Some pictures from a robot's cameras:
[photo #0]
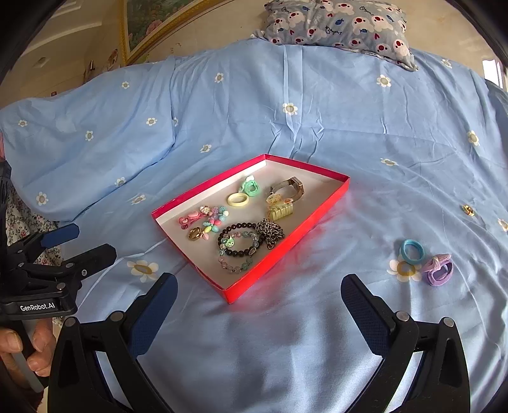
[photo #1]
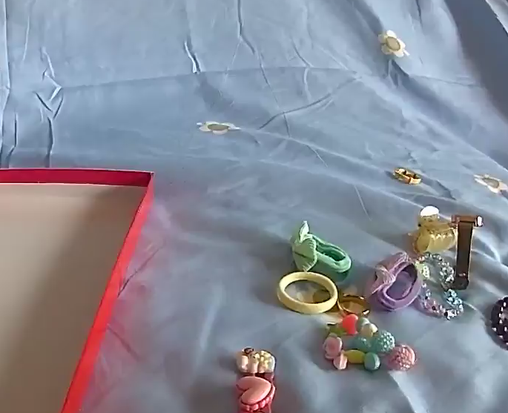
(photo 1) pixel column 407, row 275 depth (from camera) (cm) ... 30.8
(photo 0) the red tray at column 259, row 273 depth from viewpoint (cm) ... 19.7
